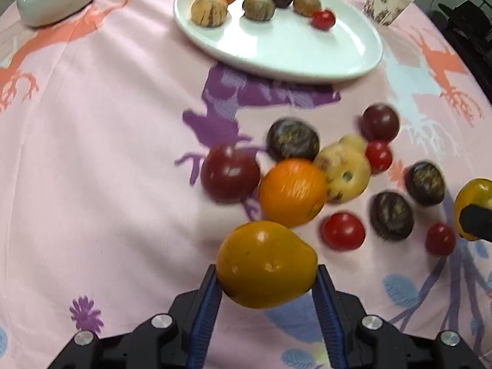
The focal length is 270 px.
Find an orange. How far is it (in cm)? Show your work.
Position in the image: (293, 190)
Endpoints: (262, 179), (323, 204)
Span in the image = sqrt((323 - 262)^2 + (204 - 179)^2) = 66 px
Actual span: about 4.4 cm
Distance = focal length * actual span / span in the image = 270 * 4.4 / 66 = 18.0 cm
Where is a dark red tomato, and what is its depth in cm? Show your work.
Position in the image: (342, 231)
Endpoints: (342, 211), (342, 250)
Span in the image = 250 - 211 = 39 px
Actual span: about 2.8 cm
Distance = focal length * actual span / span in the image = 270 * 2.8 / 39 = 19.4 cm
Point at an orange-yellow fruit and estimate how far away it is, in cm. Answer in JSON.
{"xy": [264, 267], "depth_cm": 9.9}
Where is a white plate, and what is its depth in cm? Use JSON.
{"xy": [284, 47], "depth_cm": 26.9}
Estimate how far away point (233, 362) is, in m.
0.154
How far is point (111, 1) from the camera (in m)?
0.255
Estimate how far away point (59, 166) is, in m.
0.172
